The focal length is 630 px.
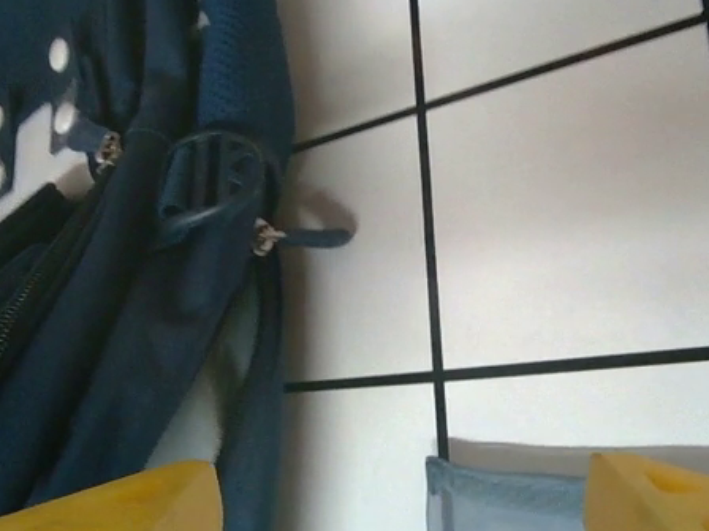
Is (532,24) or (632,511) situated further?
(532,24)

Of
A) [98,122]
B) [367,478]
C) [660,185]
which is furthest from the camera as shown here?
[98,122]

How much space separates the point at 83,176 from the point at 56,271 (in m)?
0.078

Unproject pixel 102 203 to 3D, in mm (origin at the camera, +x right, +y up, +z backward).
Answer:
(-88, 22, -222)

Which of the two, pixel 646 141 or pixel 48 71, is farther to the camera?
pixel 48 71

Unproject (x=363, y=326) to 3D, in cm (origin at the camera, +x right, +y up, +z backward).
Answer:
(0.4, -2.3, -23.4)

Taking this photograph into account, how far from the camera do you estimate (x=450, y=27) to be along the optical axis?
236mm

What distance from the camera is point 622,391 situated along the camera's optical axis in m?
0.178

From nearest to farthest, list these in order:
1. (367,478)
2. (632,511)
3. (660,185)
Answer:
1. (632,511)
2. (660,185)
3. (367,478)

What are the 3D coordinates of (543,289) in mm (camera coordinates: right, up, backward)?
(61, -8, -197)

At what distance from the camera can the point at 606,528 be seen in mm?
83

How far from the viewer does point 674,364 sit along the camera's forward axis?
171 mm

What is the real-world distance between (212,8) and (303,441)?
16.6 centimetres

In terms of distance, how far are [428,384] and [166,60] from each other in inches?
6.47

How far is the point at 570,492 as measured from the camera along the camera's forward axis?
0.588 feet

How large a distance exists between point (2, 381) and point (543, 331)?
0.168m

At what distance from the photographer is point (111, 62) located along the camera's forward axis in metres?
0.277

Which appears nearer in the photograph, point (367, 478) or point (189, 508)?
point (189, 508)

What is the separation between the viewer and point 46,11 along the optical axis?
1.013ft

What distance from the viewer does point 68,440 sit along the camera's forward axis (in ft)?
0.635

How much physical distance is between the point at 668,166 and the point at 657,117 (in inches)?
0.65

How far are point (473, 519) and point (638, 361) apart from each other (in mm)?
71

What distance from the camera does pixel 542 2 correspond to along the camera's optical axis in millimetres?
215
